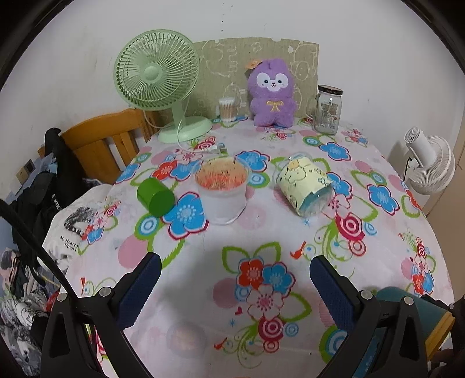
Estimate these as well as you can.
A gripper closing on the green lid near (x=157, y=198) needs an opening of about 1.8 in.
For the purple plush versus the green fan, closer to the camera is the green fan.
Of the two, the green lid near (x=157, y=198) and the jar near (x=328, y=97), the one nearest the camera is the green lid.
